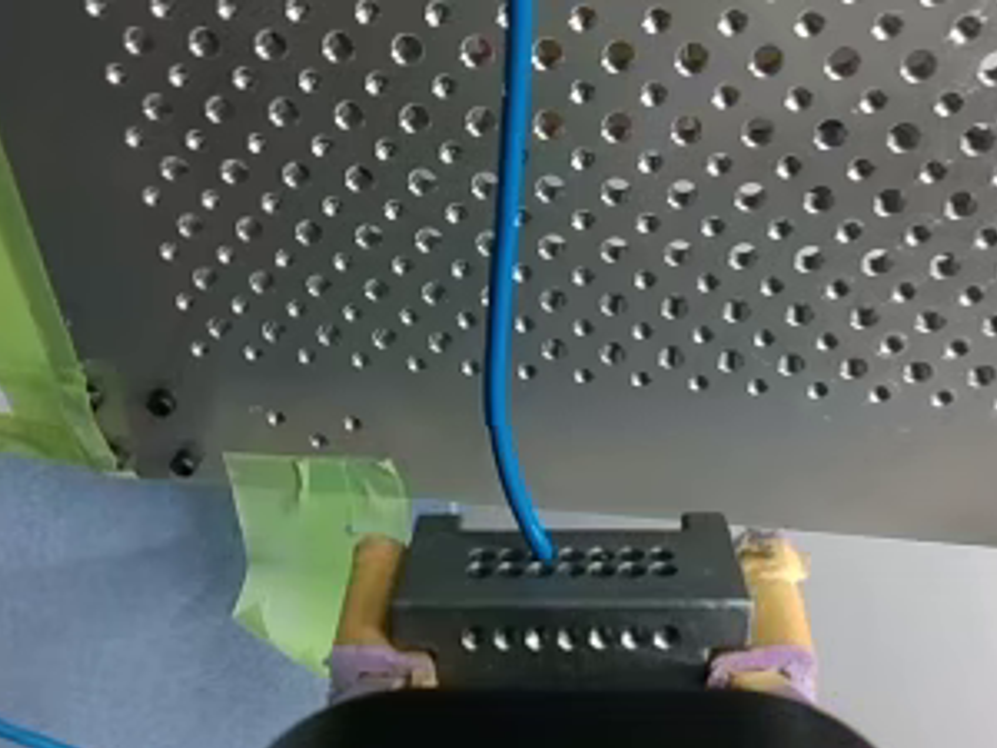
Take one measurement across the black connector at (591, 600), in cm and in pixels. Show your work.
True size ≈ 3.9 cm
Endpoints: (393, 600), (749, 600)
Size in the image = 749 − 393 = 356 px
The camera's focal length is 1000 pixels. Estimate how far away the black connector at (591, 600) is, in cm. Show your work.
Distance from the camera = focal length × true size / size in the image = 1000 × 3.9 / 356 = 11.0 cm
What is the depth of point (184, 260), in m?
0.339
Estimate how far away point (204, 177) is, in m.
0.317
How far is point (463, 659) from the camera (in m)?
0.111
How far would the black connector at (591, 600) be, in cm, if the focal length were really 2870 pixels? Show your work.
Distance from the camera = focal length × true size / size in the image = 2870 × 3.9 / 356 = 31.4 cm
